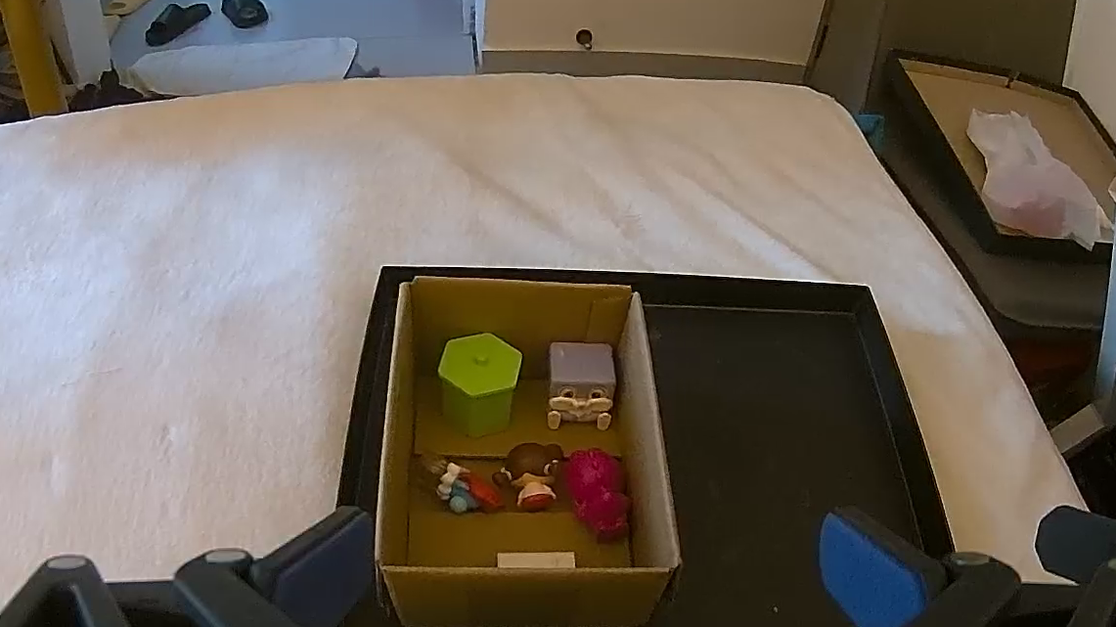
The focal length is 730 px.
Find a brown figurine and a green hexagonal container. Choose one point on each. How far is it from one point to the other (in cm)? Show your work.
Brown figurine: pixel (528, 469), depth ~ 46.8 cm
Green hexagonal container: pixel (479, 367), depth ~ 47.9 cm
Offset in the image plane ~ 7.4 cm
Depth offset = 47.9 - 46.8 = 1.1 cm
Total distance = sqrt(offset in the image plane**2 + depth offset**2) = sqrt(7.4**2 + 1.1**2) = 7.5 cm
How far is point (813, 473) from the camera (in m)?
0.524
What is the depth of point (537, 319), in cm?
49.7
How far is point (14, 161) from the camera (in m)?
0.692
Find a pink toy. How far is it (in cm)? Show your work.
Position in the image: (594, 477)
Edge pixels: (589, 449), (609, 541)
Size in the image = sqrt((609 - 589)**2 + (541 - 449)**2) = 94 px
Actual size ~ 6.1 cm
Depth = focal length * actual size / size in the image = 730 * 6.1 / 94 = 47.4 cm
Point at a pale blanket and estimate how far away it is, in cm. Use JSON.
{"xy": [94, 332], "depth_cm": 53.2}
